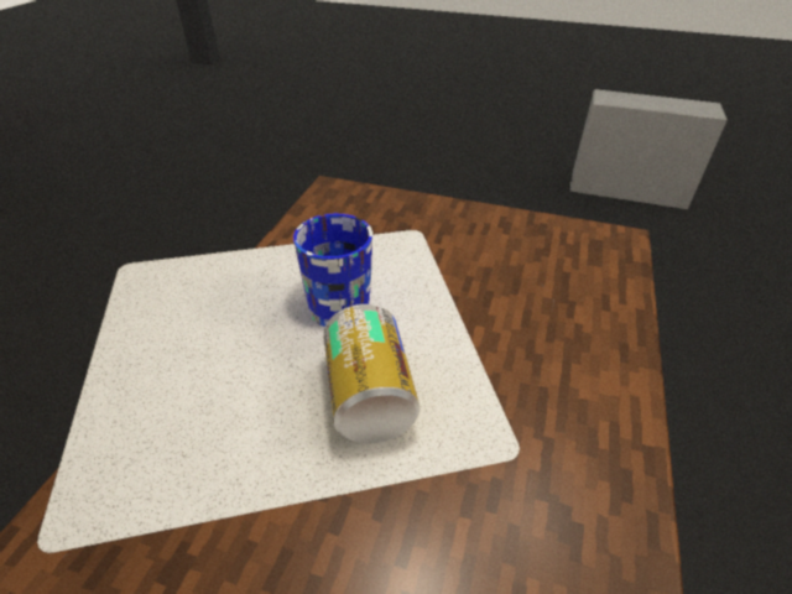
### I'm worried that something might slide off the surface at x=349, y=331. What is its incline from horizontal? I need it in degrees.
around 21°

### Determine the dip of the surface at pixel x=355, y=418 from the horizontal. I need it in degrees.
around 90°

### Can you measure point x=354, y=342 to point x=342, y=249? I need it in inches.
around 6 inches

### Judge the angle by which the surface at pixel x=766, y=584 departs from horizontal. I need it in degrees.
around 0°

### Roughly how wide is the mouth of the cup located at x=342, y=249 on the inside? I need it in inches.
around 3 inches

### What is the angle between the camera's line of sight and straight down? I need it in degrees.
around 49°

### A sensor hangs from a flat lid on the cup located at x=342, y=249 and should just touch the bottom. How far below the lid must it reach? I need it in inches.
around 4 inches

